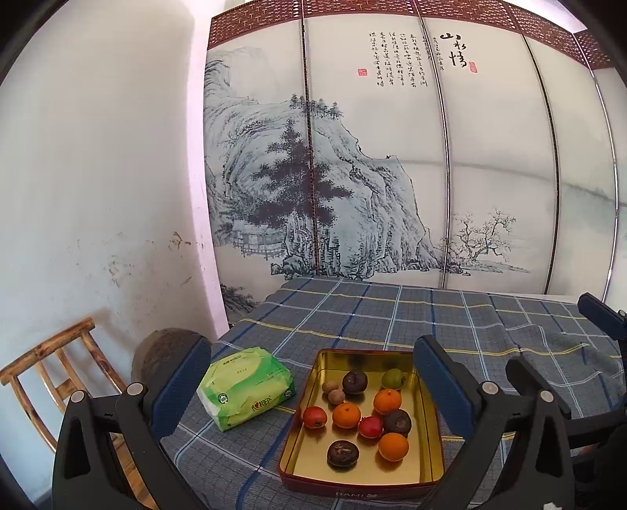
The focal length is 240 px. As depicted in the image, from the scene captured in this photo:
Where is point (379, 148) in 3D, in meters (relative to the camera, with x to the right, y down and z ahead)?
(0.235, -0.411, 0.745)

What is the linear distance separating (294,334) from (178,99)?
1114 millimetres

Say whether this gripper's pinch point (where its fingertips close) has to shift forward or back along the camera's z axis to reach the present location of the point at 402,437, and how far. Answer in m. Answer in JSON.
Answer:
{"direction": "forward", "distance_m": 0.090}

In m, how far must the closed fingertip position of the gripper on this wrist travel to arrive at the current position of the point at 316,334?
0.41

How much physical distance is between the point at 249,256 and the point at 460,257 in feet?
2.79

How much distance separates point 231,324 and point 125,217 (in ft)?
2.42

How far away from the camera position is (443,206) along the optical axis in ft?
2.45

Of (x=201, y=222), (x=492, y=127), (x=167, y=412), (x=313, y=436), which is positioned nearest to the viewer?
(x=167, y=412)

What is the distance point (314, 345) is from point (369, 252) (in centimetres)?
49.3

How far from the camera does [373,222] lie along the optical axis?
83.4cm

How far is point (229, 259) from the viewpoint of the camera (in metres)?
1.05

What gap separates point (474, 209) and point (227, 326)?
4.092 feet

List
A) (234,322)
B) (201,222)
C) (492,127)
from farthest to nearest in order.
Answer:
(234,322)
(201,222)
(492,127)

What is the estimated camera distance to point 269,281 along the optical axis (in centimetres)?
102.6

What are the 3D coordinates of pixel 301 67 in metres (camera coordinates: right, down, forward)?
(-0.038, -0.770, 0.697)

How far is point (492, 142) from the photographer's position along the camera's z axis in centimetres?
59.9

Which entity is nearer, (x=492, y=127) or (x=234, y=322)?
(x=492, y=127)

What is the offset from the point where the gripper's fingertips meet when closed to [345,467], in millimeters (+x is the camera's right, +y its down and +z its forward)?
(40, 207, 85)

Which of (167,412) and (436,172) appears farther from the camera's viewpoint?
(436,172)

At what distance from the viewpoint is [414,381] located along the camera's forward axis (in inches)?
13.70

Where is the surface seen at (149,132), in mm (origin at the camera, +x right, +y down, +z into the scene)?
(-660, -548, 704)

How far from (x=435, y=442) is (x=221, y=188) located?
106.3 centimetres

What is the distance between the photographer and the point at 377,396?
29.7cm

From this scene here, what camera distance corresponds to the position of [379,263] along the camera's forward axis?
34.40 inches

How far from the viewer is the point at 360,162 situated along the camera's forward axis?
2.554ft

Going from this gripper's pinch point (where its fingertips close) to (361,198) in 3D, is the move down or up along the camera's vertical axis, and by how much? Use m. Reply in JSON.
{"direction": "up", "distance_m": 0.276}

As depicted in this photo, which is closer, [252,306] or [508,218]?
[508,218]
